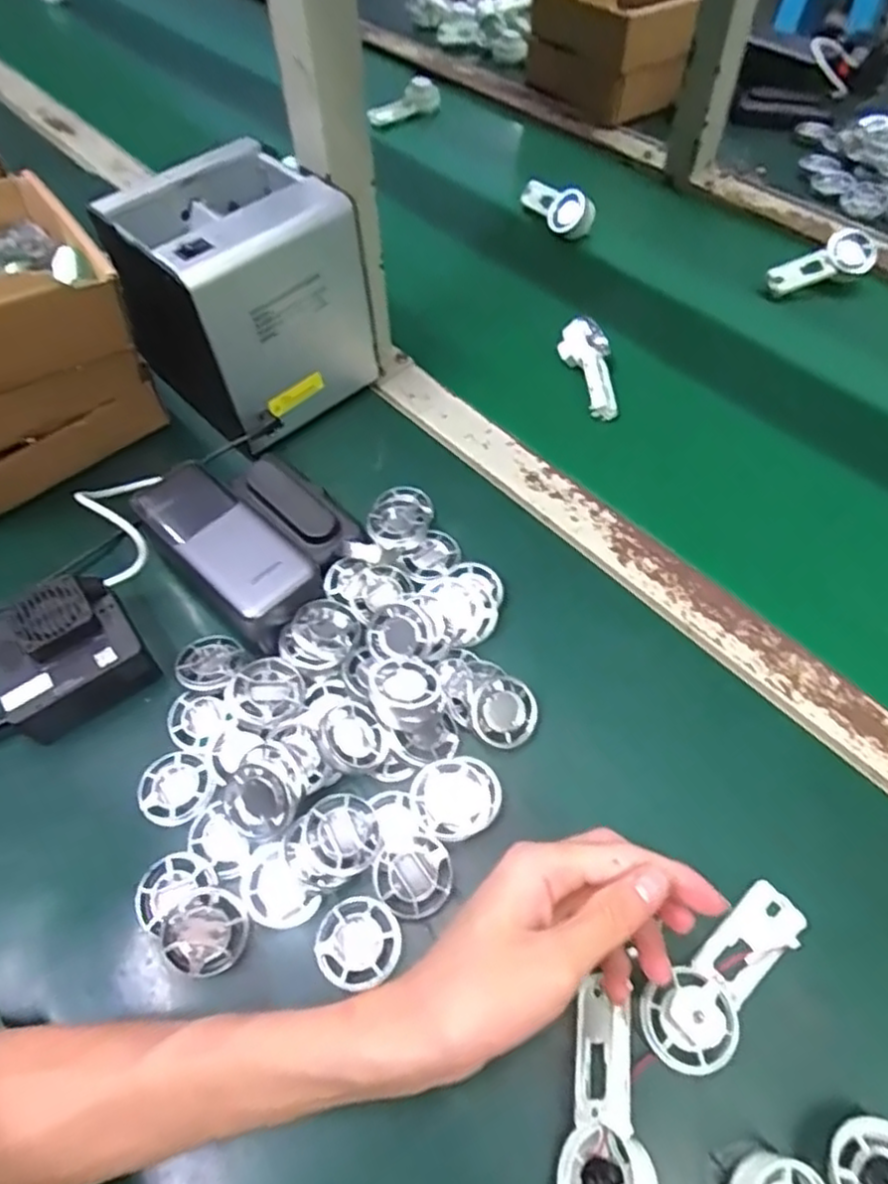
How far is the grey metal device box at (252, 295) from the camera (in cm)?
50.0
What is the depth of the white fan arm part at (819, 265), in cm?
64.1
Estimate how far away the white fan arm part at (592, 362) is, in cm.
56.8
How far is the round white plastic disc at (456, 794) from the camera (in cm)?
36.7
